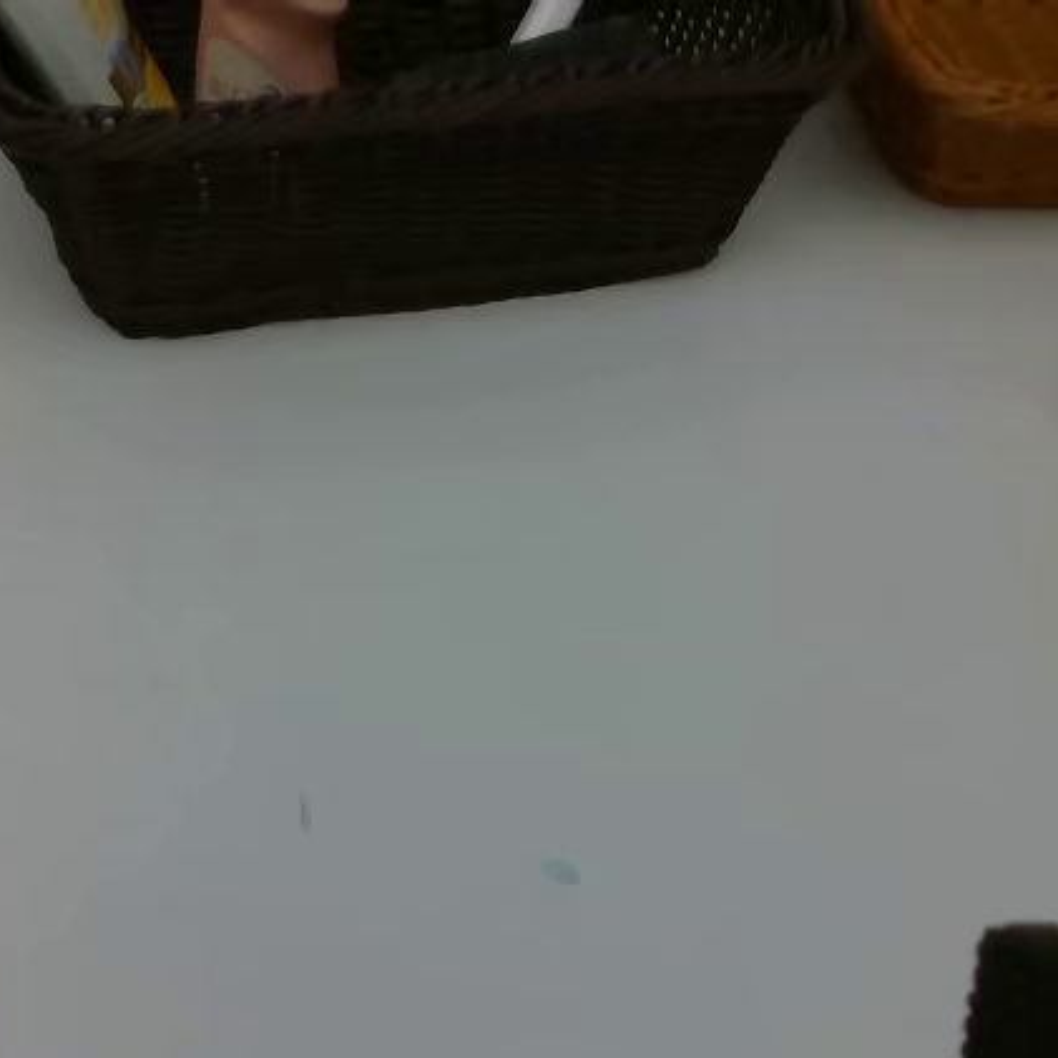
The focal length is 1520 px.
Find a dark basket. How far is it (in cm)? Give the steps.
Pixel: (398, 212)
Endpoints: (18, 168), (767, 168)
Apparent size = 767 − 18 = 749 px
Actual size ≈ 19.8 cm
Distance from the camera = focal length × actual size / apparent size = 1520 × 19.8 / 749 = 40.2 cm
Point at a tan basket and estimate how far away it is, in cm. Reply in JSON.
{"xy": [1049, 114], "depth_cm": 44.0}
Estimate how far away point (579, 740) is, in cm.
35.2
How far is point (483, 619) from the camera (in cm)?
37.3
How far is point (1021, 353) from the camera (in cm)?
45.3
